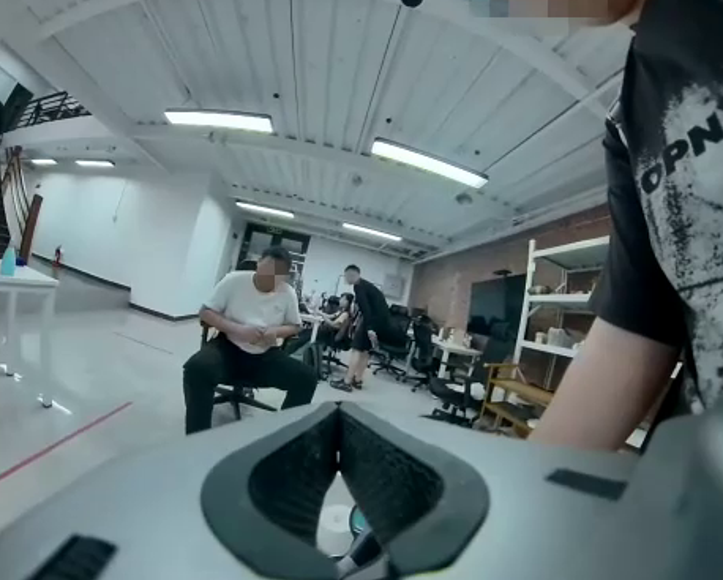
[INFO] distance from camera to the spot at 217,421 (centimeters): 138.4
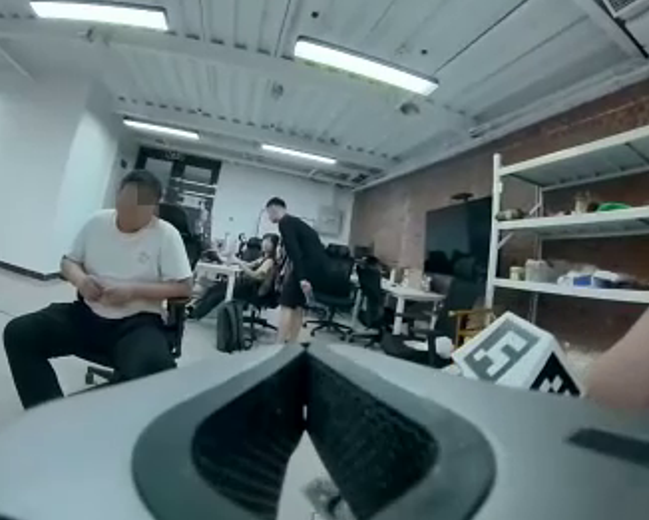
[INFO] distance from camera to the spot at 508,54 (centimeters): 199.1
